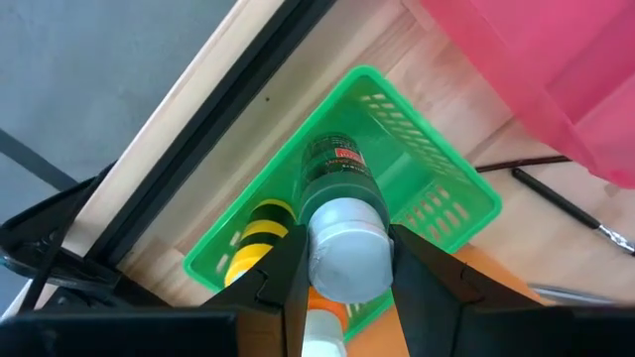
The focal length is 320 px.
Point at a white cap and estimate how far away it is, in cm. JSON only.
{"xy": [351, 251], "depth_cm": 9.1}
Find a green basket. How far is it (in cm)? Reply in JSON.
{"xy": [442, 199], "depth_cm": 21.0}
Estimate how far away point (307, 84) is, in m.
0.205
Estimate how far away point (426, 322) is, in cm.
7.4
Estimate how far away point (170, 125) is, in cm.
20.7
